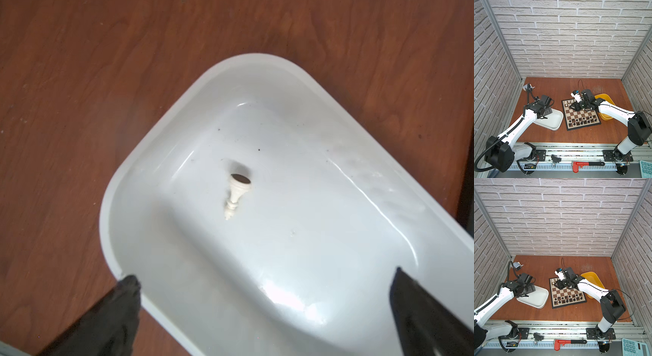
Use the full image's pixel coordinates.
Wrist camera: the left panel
Which way to the white tub at pixel [302, 76] from the tool tip, left or right? -> right
how far do I still have to push forward to be even with the white tub at pixel [302, 76]
(Unit: millimeters) Digits only. -> 93
vertical offset of the white tub at pixel [302, 76] from the tool axis in the gripper's own frame in millimeters? Digits only. Use signs: + is down. -> -51
